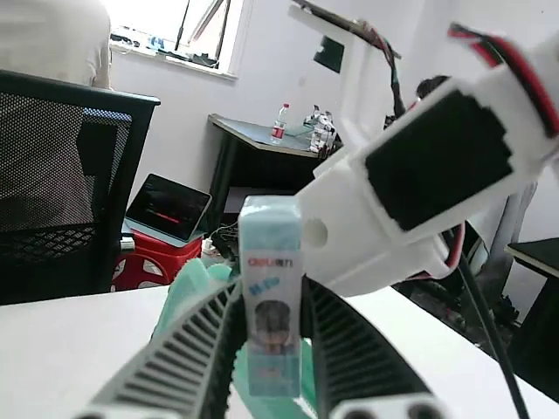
[INFO] the pale-blue stationery block grip opening (millimeters): 17
